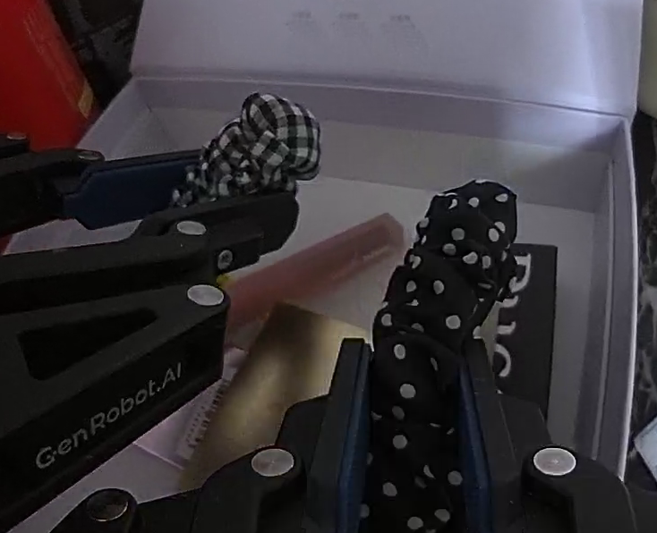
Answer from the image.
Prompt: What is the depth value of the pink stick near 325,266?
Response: 20.9 cm

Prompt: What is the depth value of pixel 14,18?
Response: 17.8 cm

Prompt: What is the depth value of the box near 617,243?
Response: 15.9 cm

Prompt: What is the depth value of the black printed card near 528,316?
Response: 16.9 cm

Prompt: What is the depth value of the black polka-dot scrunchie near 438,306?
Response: 11.6 cm

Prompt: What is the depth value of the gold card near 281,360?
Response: 16.5 cm

